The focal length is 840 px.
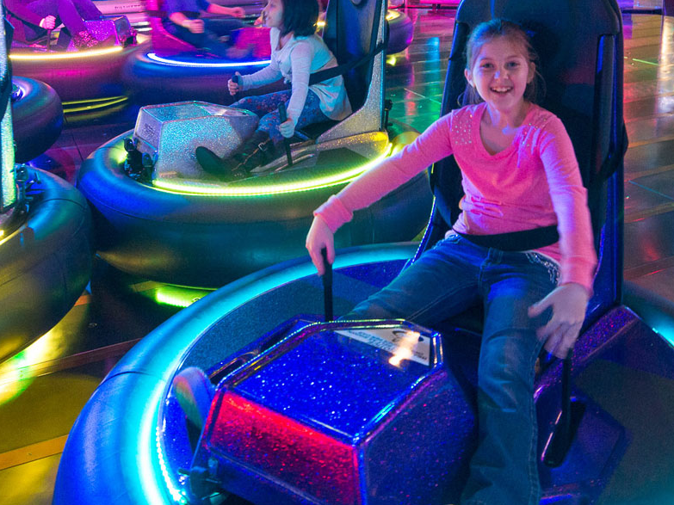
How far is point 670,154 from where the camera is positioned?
13.6ft

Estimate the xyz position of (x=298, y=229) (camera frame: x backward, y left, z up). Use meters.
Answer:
(-2.53, 0.12, 0.07)

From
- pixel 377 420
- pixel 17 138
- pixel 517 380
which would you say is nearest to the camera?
pixel 377 420

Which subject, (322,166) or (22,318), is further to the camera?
(322,166)

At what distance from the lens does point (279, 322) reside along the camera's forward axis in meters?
1.75

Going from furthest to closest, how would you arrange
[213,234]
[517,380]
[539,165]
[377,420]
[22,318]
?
[213,234] > [22,318] > [539,165] > [517,380] > [377,420]

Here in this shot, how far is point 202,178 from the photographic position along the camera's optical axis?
2.69 m

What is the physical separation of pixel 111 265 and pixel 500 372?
1.79m

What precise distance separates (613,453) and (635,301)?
50 centimetres

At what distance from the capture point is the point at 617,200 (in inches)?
63.0

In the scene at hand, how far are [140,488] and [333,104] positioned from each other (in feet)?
6.25

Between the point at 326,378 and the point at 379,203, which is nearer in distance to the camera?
the point at 326,378

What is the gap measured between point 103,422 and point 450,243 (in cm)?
72

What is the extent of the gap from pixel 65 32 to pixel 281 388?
447cm

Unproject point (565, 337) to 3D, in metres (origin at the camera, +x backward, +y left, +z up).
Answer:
(-1.31, -0.33, -0.12)

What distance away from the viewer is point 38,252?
2.11 meters

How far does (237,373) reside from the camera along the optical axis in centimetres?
114

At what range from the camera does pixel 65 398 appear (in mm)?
2044

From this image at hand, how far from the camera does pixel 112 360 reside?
2230mm

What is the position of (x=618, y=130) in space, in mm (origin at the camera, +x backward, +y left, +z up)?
(-1572, -497, 222)

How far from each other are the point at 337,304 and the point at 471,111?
0.51 m

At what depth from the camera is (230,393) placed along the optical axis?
112 centimetres
